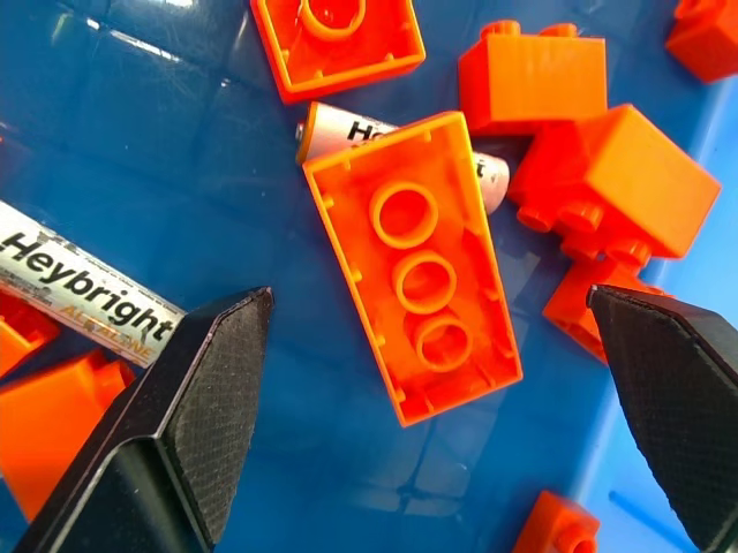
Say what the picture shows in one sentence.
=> A gripper's dark fingers are above a blue surface with orange toy bricks and two batteries scattered on it.
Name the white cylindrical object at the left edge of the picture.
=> A Heybright battery
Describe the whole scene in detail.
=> Several orange toy bricks and two white Heybright batteries lie scattered on a shiny blue surface. One brick near the middle is upside down, showing three hollow round tubes, and it partly covers one of the batteries. Dark gripper fingers reach in from the left and right sides.
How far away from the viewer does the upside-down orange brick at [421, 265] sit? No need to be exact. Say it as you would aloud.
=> four inches
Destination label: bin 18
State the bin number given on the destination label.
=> The destination is bin 18.
